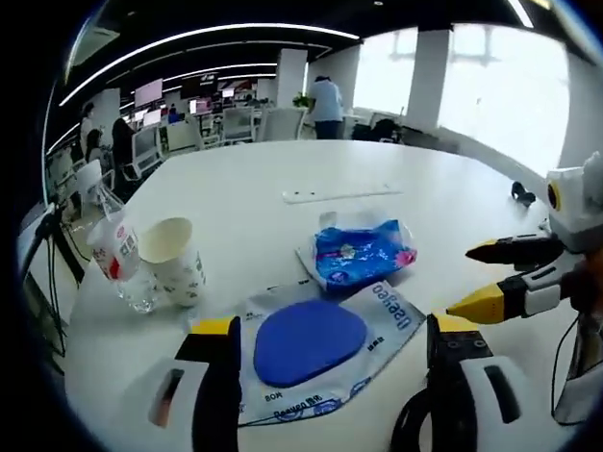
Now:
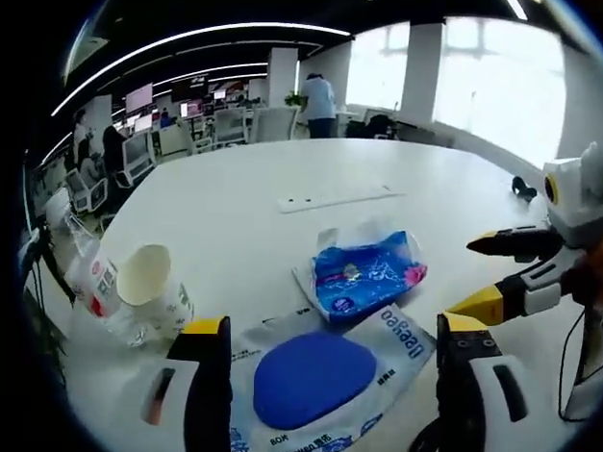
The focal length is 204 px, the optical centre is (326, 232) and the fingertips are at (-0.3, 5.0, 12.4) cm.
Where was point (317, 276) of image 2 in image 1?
[317, 251]
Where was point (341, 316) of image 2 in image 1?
[338, 285]
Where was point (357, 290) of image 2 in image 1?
[352, 266]
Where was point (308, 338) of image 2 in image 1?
[307, 304]
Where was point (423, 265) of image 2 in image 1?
[413, 250]
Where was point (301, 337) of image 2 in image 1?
[301, 303]
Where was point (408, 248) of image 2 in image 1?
[400, 235]
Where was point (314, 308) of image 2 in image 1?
[314, 279]
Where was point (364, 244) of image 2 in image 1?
[360, 228]
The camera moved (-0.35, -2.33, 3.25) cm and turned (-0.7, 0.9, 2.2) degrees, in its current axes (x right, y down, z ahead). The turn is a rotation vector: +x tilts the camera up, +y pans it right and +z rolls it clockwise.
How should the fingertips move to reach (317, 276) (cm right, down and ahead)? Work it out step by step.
Same point in image 1: (317, 251)
Lens distortion: small
Corrected for the turn = (317, 251) rotated by (0.7, -0.9, -2.2) degrees = (314, 249)
Parallax in y = 249 - 276 = -27 px
Pixels from centre = 249 - 232 = 17 px
Depth = (focal length * move down - pixels from centre * move ahead) / parallax = (204 * (-2.33) - 17 * 3.25) / (-27) = (-475.32 - 55.25) / (-27) = -530.57 / (-27) = 19.7 cm
Right of the camera ≈ -1.0 cm
Down from the camera ≈ 4.3 cm
Offset = (right, down, depth) - fingertips = (-1.0, 4.3, 19.7) - (-0.3, 5.0, 12.4) = (-0.7, -0.7, 7.3) cm
If I closed now, would that point be between the fingertips? no
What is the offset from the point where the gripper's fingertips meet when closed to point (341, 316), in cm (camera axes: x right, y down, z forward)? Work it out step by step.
Same point in image 1: (338, 285)
Lens distortion: too large to triangulate
Estimated depth ≈ 17.0 cm
Right of the camera ≈ 1.3 cm
Down from the camera ≈ 7.5 cm
Offset = (right, down, depth) - fingertips = (1.3, 7.5, 17.0) - (-0.3, 5.0, 12.4) = (1.6, 2.5, 4.6) cm
If I closed now, would that point be between the fingertips? no
